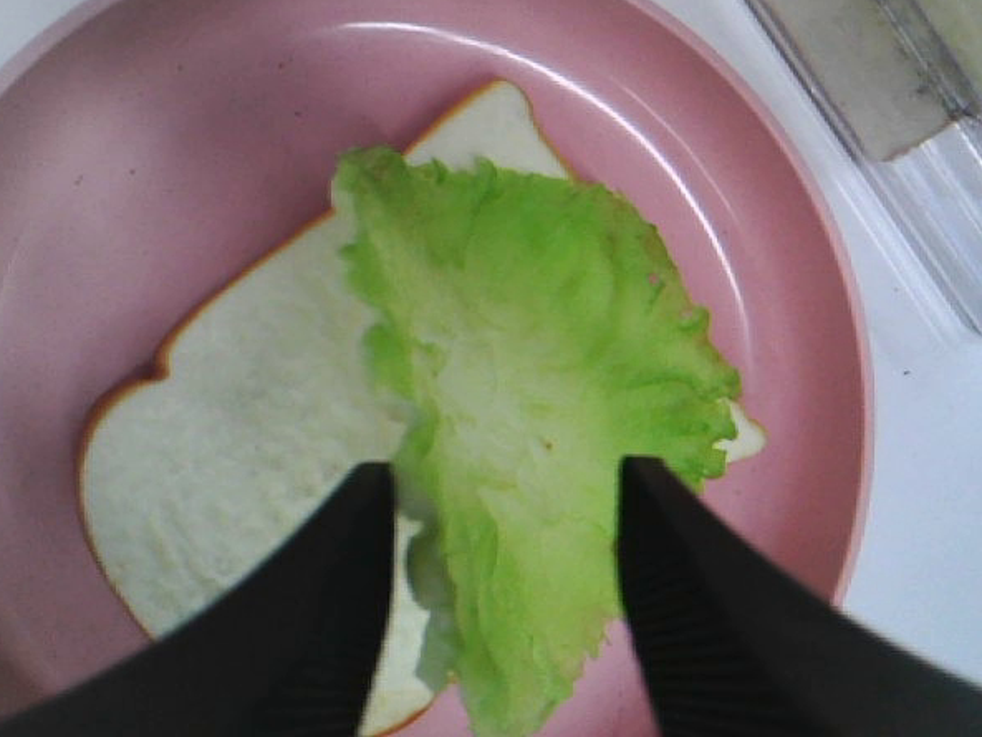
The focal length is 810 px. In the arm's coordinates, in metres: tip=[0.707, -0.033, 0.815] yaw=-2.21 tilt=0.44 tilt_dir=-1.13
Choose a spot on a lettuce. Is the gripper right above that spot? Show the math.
Lettuce: pixel (537, 335)
Where the gripper would land: (457, 472)
Gap right in the image ≈ 0.022 m
Gap up in the image ≈ 0.026 m
Image right, in the arm's axes = (cos(yaw), sin(yaw)) = (cos(-2.21), sin(-2.21)) = (-0.597, -0.803)
Image up, in the arm's axes = (-sin(yaw), cos(yaw)) = (0.803, -0.597)
Move = gap right · image right + gap up · image up = 0.022 · (-0.597, -0.803) + 0.026 · (0.803, -0.597) = (0.008, -0.033) m
New position = tip + move = (0.707, -0.033) + (0.008, -0.033) = (0.715, -0.066) m
Length of the move = √(0.008² + (-0.033)²) = 0.034 m
Lined up (within 0.02 m)? 0.034 ≥ 0.02, so no
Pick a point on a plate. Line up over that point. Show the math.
Plate: pixel (163, 136)
Where the gripper would land: (457, 472)
Gap right in the image ≈ -0.059 m
Gap up in the image ≈ 0.068 m
Image right, in the arm's axes = (cos(yaw), sin(yaw)) = (cos(-2.21), sin(-2.21)) = (-0.597, -0.803)
Image up, in the arm's axes = (-sin(yaw), cos(yaw)) = (0.803, -0.597)
Move = gap right · image right + gap up · image up = -0.059 · (-0.597, -0.803) + 0.068 · (0.803, -0.597) = (0.090, 0.007) m
New position = tip + move = (0.707, -0.033) + (0.090, 0.007) = (0.797, -0.026) m
Length of the move = √(0.090² + 0.007²) = 0.090 m
Lined up to begin with (within 0.02 m)? 0.090 ≥ 0.02, so no
